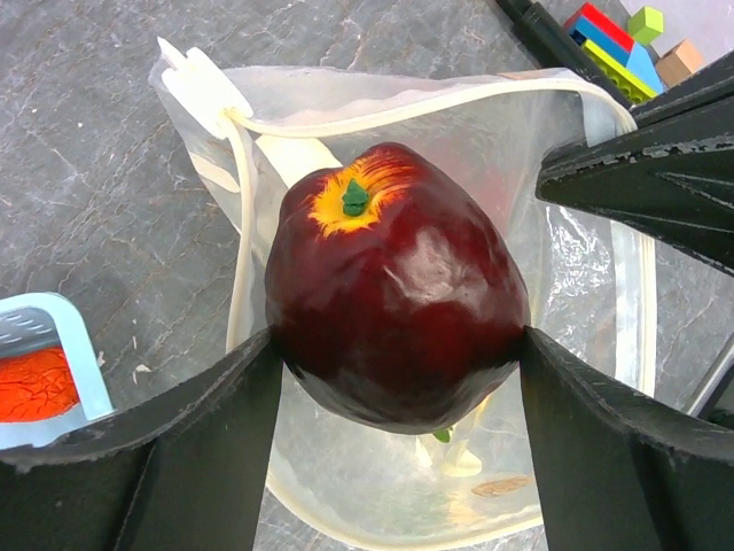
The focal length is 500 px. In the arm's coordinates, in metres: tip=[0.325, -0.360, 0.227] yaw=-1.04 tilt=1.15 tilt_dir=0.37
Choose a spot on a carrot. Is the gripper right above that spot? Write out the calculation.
Carrot: at (17, 389)
Going straight down, the gripper lands at: (402, 338)
Error right in the image ~ -0.153 m
Error up in the image ~ -0.013 m
Image right, in the arm's axes = (cos(yaw), sin(yaw)) = (cos(-1.04), sin(-1.04)) = (0.506, -0.862)
Image up, in the arm's axes = (-sin(yaw), cos(yaw)) = (0.862, 0.506)
Move = error right * image right + error up * image up = -0.153 * (0.506, -0.862) + (-0.013) * (0.862, 0.506) = (-0.089, 0.125) m
Target = tip + move = (0.325, -0.360) + (-0.089, 0.125) = (0.236, -0.235) m
Distance to move = sqrt((-0.089)**2 + 0.125**2) = 0.153 m
Lined up (within 0.02 m)? 0.153 >= 0.02, so no
